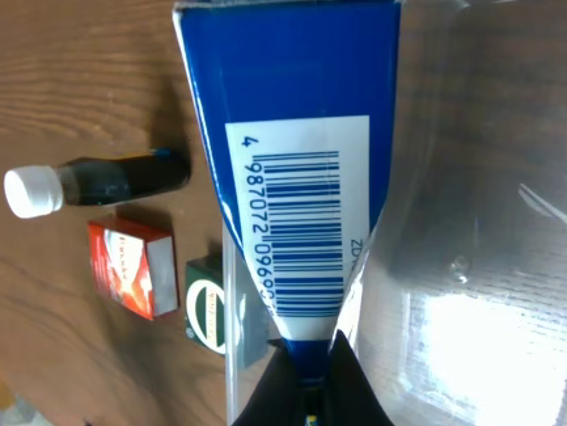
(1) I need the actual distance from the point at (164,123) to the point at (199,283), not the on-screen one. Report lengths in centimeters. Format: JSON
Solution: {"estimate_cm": 12.6}
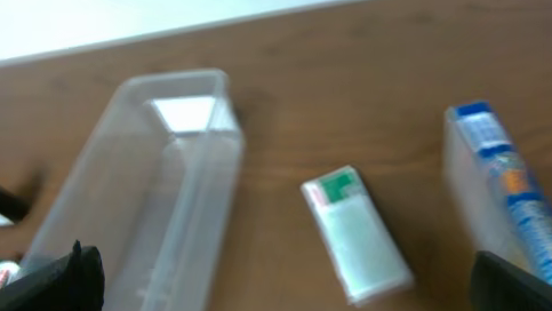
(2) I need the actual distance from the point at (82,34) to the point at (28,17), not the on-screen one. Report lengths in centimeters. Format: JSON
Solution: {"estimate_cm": 9.6}
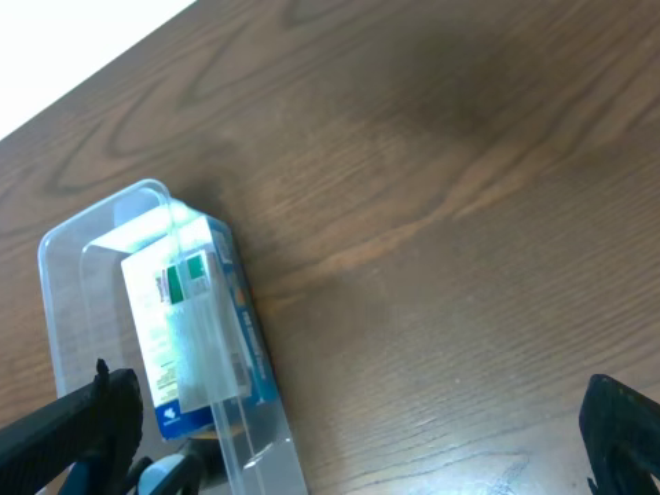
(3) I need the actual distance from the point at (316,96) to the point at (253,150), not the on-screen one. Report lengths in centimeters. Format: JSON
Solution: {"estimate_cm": 7.9}
